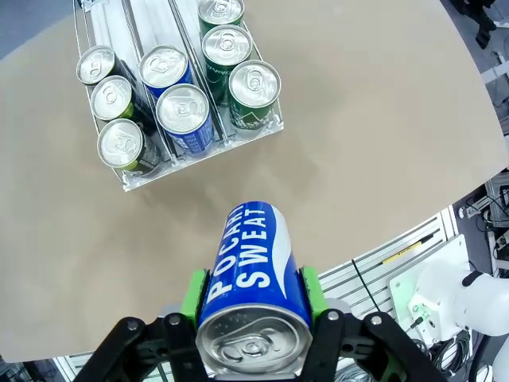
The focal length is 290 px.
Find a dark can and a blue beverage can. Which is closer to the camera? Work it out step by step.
Dark can: at (114, 99), depth: about 27.0 cm
Blue beverage can: at (255, 318), depth: about 10.0 cm
Depths: 10.0 < 27.0
Closer: blue beverage can
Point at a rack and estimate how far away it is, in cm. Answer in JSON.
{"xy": [131, 27], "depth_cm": 39.4}
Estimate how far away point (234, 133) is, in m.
0.396
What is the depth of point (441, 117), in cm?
44.4
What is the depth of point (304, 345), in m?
0.102
